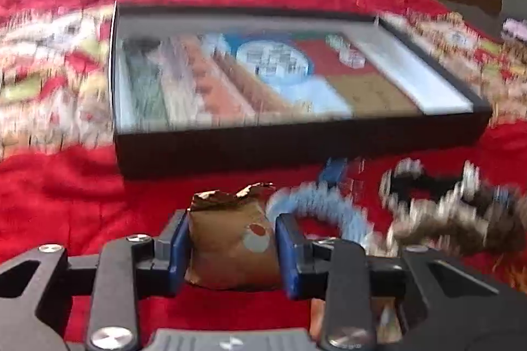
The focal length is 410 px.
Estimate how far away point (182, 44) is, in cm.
40.3
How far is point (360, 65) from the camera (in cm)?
41.9
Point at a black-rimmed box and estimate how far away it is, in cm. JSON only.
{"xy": [211, 88], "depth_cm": 34.6}
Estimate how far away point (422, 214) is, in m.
0.179
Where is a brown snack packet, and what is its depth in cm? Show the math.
Location: (230, 228)
Edges: (232, 194), (232, 288)
Apparent size = 288 - 194 = 94 px
Physical size ≈ 3.4 cm
Distance = focal length * physical size / apparent size = 410 * 3.4 / 94 = 14.8 cm
